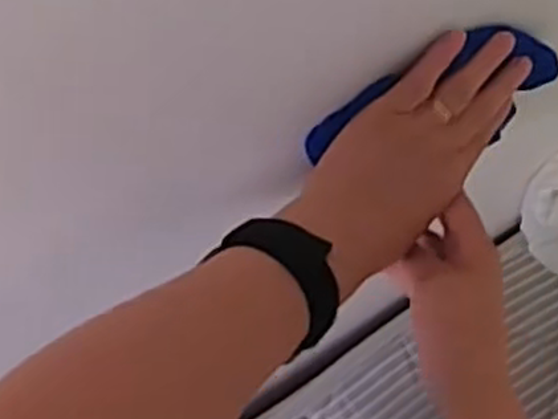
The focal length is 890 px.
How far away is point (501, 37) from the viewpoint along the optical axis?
50.6 centimetres

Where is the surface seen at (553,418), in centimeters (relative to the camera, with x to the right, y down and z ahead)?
(25.6, 19.8, 80.9)

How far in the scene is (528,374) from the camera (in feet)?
2.759

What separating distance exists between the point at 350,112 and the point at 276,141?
1.72 inches

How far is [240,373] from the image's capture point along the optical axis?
400mm

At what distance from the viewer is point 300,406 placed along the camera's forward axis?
87.6 cm

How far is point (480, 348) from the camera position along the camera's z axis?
464 millimetres

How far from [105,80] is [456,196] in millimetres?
197

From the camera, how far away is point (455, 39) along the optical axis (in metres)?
0.494

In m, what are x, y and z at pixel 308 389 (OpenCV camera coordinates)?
(0.030, 0.174, 0.883)

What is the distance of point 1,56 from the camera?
414 mm

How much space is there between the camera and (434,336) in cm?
47.2

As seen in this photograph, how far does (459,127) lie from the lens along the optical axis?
50.9 centimetres

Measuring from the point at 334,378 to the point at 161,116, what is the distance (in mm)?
467

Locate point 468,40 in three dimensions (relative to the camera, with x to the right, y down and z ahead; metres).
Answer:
(0.106, -0.095, 0.496)

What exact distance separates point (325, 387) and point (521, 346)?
0.195m
